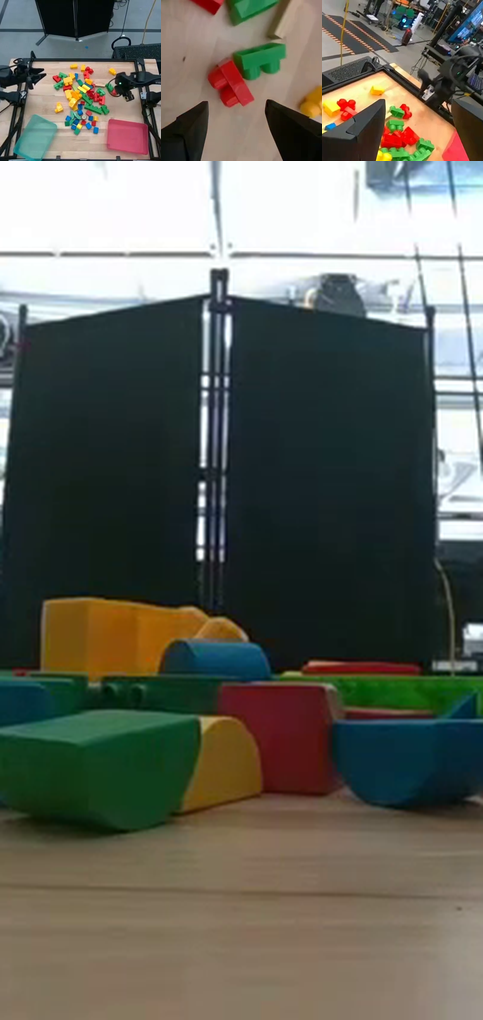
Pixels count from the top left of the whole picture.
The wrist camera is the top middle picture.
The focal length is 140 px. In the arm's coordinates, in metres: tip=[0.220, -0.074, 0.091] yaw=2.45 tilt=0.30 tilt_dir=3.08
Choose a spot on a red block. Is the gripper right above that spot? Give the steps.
Red block: pixel (230, 82)
Spot straight below the gripper: (215, 84)
Gap right in the image: about 0.019 m
Gap up in the image: about 0.002 m
Image right, in the arm's axes = (cos(yaw), sin(yaw)) = (cos(2.45), sin(2.45)) = (-0.770, 0.638)
Image up, in the arm's axes = (-sin(yaw), cos(yaw)) = (-0.638, -0.770)
Move = gap right * image right + gap up * image up = 0.019 * (-0.770, 0.638) + 0.002 * (-0.638, -0.770) = (-0.016, 0.011) m
Target = tip + move = (0.220, -0.074) + (-0.016, 0.011) = (0.204, -0.063) m
Distance to move = sqrt((-0.016)^2 + 0.011^2) = 0.019 m
Lined up (within 0.02 m)? 0.019 < 0.02, so yes
